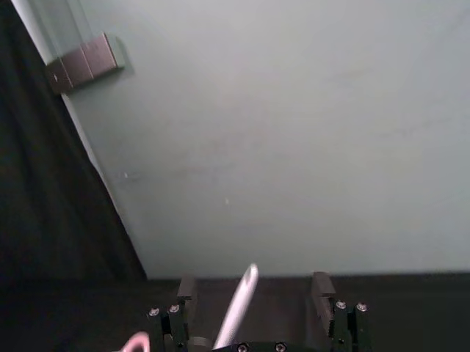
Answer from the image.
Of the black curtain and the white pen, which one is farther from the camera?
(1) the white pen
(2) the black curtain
2
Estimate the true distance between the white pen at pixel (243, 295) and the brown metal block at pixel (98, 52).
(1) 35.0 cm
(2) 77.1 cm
2
